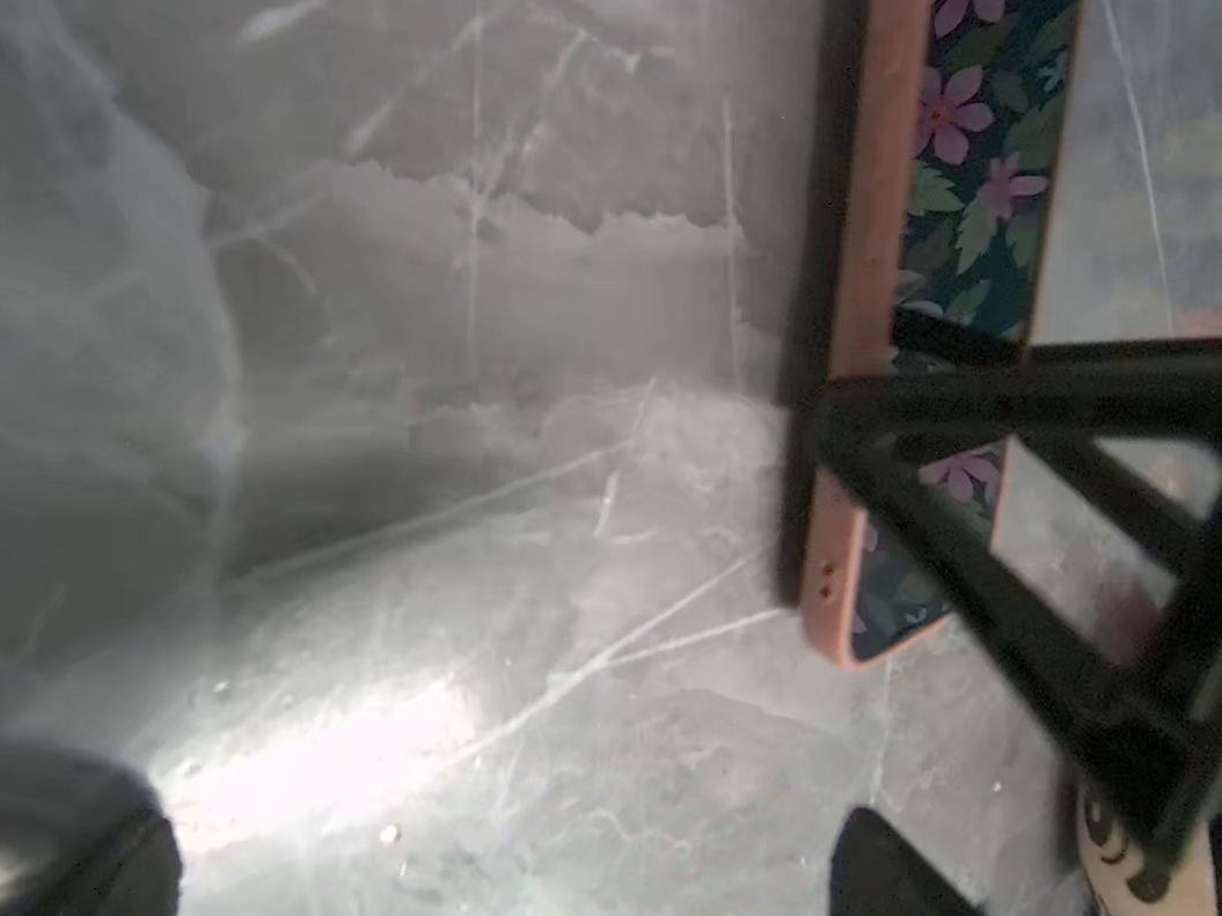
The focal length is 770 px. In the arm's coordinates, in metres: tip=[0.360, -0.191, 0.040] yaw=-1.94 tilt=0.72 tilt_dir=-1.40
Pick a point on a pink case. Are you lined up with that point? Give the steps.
Pink case: at (882, 193)
Where the gripper would land if lowered vertically: (384, 750)
Gap right in the image ≈ 0.104 m
Gap up in the image ≈ 0.084 m
Image right, in the arm's axes = (cos(yaw), sin(yaw)) = (cos(-1.94), sin(-1.94)) = (-0.361, -0.933)
Image up, in the arm's axes = (-sin(yaw), cos(yaw)) = (0.933, -0.361)
Move = gap right * image right + gap up * image up = 0.104 * (-0.361, -0.933) + 0.084 * (0.933, -0.361) = (0.041, -0.127) m
New position = tip + move = (0.360, -0.191) + (0.041, -0.127) = (0.401, -0.318) m
Length of the move = sqrt(0.041^2 + (-0.127)^2) = 0.133 m
Lined up (within 0.02 m)? 0.133 >= 0.02, so no
